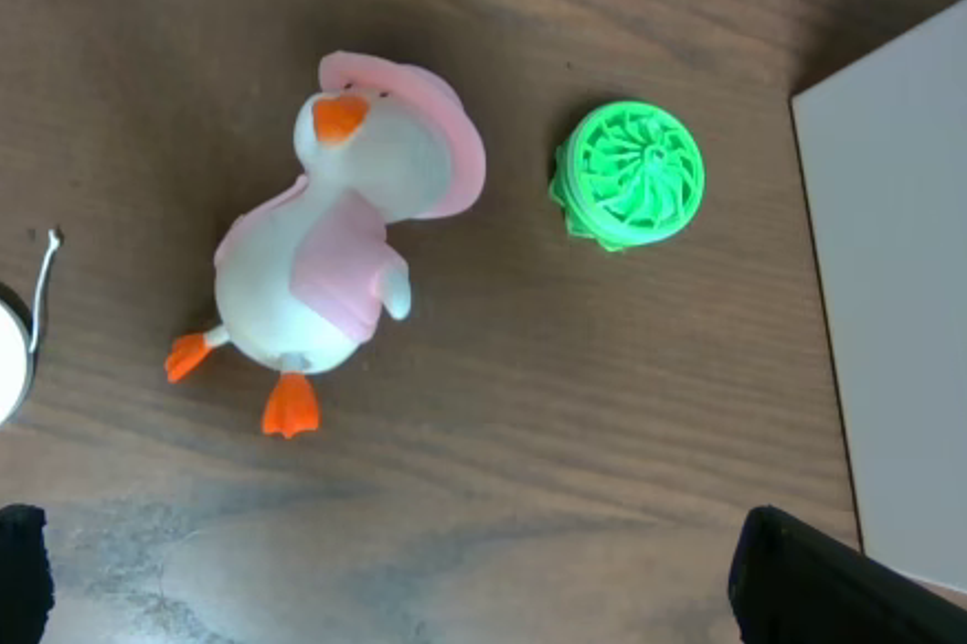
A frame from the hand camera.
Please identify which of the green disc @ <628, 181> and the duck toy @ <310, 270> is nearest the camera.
Going with the duck toy.
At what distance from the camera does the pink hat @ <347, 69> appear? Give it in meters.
That's 0.224 meters.
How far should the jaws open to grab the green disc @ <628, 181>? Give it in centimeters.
roughly 5.2 centimeters
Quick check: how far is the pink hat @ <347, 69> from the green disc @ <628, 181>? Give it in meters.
0.106 meters
